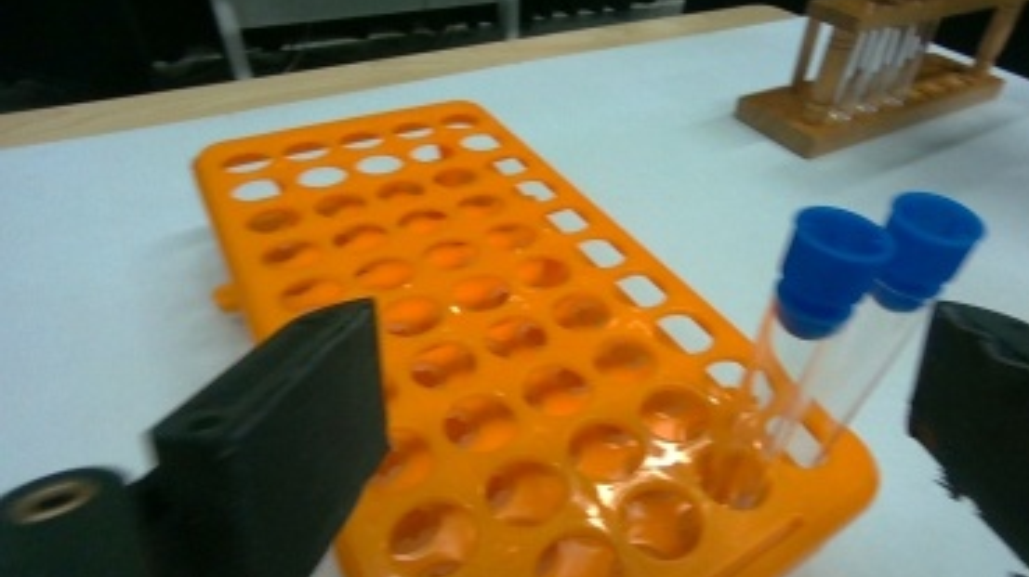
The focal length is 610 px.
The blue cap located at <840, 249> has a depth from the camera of 4 inches.
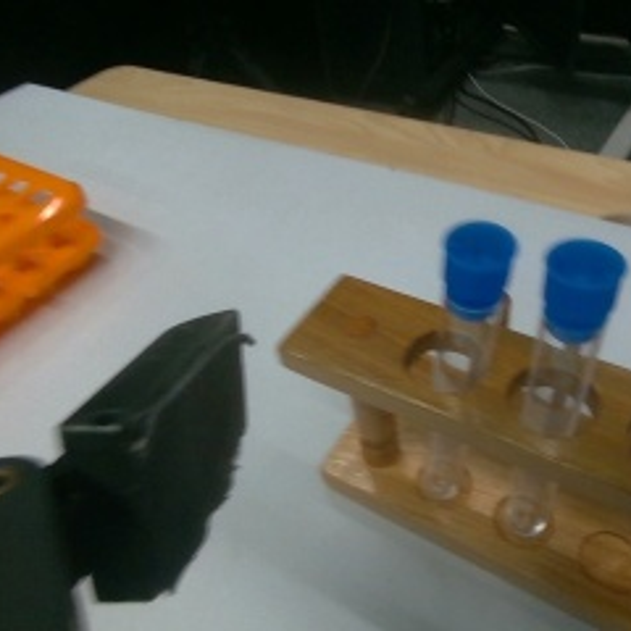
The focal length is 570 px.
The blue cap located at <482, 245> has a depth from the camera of 5 inches.
